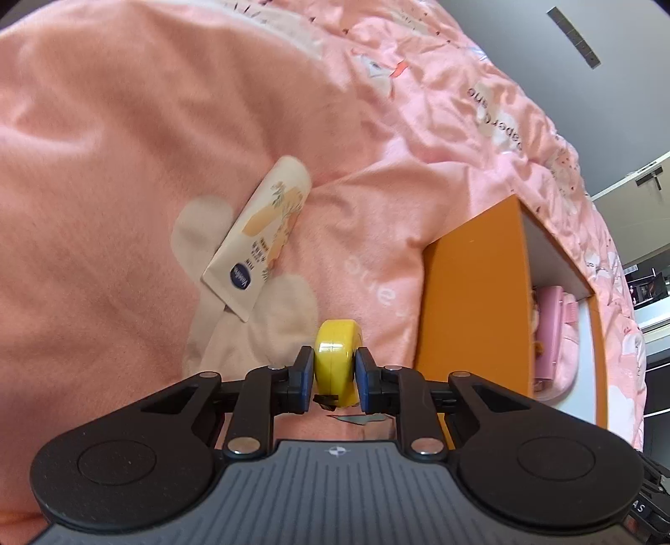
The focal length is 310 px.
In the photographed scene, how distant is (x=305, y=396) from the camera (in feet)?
0.318

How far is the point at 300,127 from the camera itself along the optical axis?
0.217 m

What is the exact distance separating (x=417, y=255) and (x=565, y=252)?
16.2cm

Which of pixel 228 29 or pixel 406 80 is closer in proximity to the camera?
pixel 228 29

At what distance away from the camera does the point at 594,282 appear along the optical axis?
0.584 meters

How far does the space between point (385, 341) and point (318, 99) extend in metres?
0.195

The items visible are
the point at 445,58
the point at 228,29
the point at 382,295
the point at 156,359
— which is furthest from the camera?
the point at 445,58

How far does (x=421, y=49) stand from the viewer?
0.429 metres

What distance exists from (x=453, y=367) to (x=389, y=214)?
133 millimetres

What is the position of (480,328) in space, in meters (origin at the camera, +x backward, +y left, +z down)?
(-0.197, -0.099, 0.033)

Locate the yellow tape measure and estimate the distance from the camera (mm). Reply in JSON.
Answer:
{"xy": [337, 356], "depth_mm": 135}

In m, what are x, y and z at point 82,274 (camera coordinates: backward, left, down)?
(-0.085, 0.091, -0.002)

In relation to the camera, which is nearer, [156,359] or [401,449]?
[401,449]

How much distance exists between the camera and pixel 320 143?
0.234m

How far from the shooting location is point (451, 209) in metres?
0.303

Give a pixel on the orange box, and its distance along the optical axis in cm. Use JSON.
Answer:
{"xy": [469, 302], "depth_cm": 22.0}

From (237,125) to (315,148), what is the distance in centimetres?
7.1

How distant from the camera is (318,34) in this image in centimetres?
24.9

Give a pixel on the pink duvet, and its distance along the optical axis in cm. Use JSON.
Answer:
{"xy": [105, 168], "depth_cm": 9.8}

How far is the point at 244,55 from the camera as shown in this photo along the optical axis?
163 mm
